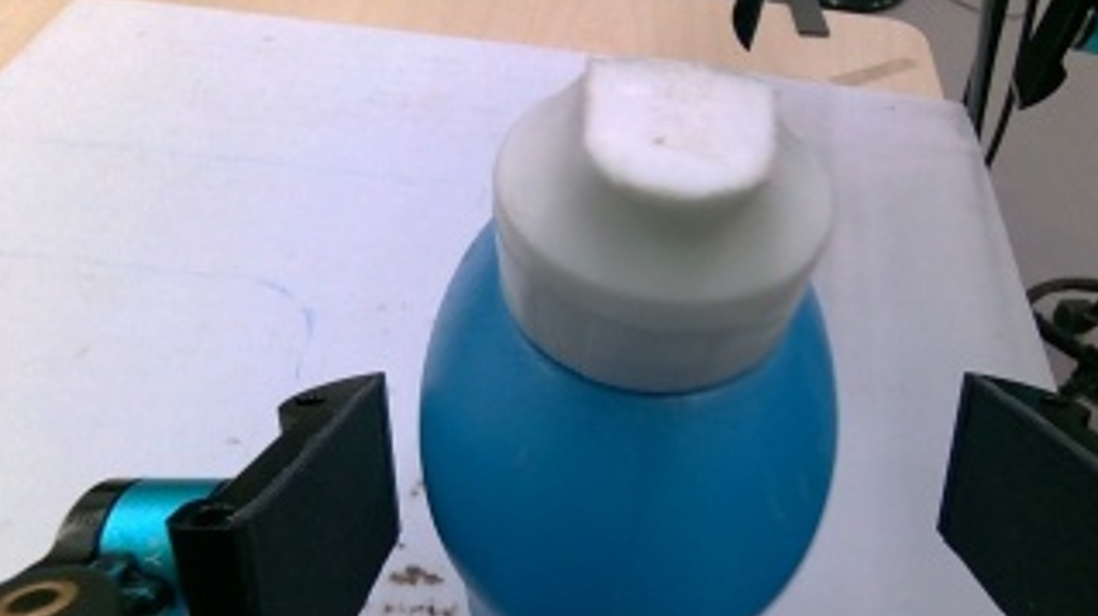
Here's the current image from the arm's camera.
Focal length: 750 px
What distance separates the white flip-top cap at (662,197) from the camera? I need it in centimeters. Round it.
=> Close to 6 cm.
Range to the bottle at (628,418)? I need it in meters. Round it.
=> Looks like 0.07 m.
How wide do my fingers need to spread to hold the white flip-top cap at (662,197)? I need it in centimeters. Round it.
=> Around 3 cm, I'd say.
